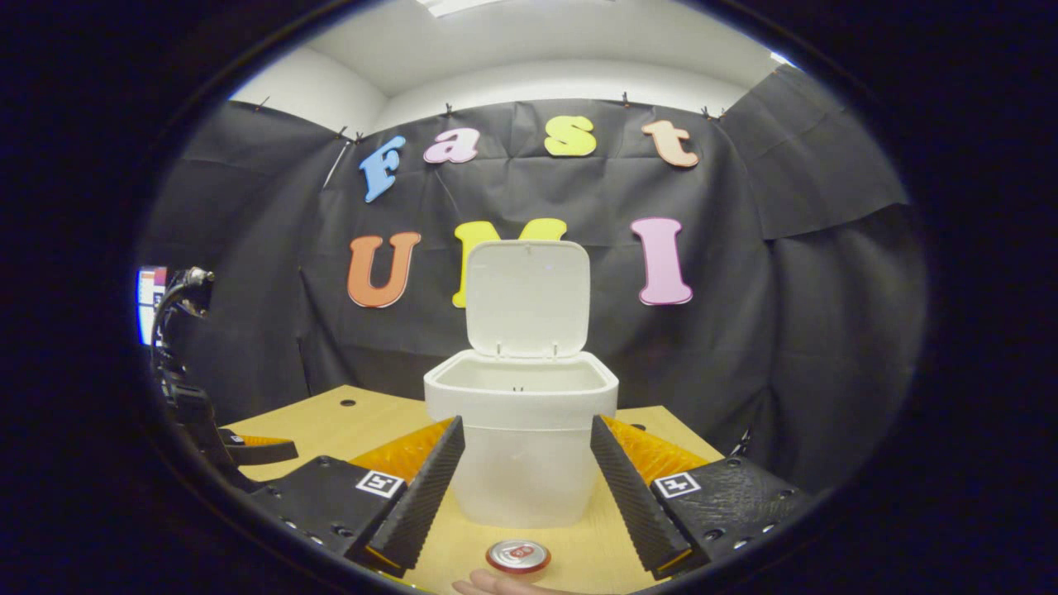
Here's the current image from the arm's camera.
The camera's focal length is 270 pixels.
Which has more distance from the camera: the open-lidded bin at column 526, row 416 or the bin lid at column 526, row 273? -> bin lid
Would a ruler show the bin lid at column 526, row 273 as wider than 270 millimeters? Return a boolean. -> False
